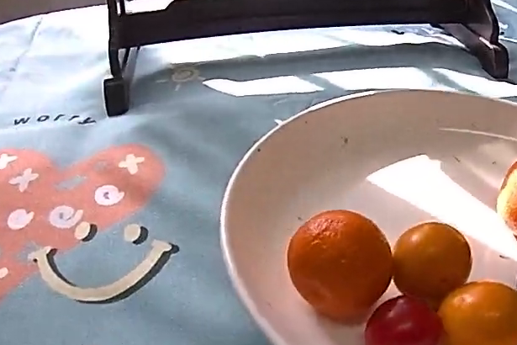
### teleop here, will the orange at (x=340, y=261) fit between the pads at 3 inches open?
Yes.

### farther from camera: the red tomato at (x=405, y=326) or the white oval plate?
The white oval plate.

